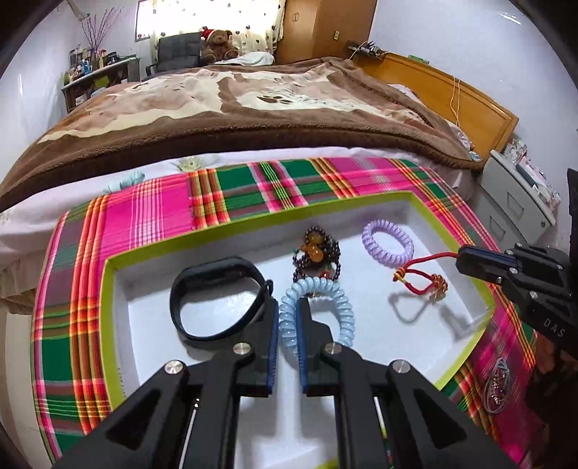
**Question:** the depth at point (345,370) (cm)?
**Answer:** 6.7cm

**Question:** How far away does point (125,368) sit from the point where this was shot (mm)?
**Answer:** 91mm

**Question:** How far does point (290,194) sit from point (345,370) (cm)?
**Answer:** 17.9cm

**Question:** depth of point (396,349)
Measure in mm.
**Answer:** 133mm

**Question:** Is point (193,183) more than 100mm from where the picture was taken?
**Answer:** Yes

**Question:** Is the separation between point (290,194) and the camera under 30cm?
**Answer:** Yes

